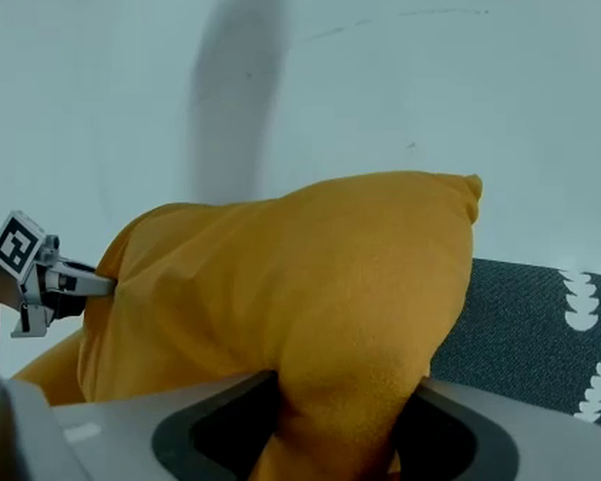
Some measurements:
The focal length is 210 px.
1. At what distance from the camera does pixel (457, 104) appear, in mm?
It's roughly 171 millimetres from the lens.
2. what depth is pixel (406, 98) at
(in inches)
About 7.8 inches from the camera.
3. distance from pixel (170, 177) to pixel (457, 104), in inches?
~22.6 inches
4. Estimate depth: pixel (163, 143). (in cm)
Roughly 47.6 centimetres from the viewpoint.
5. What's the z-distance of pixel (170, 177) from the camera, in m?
Close to 0.496 metres.
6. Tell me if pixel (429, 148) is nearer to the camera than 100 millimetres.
No
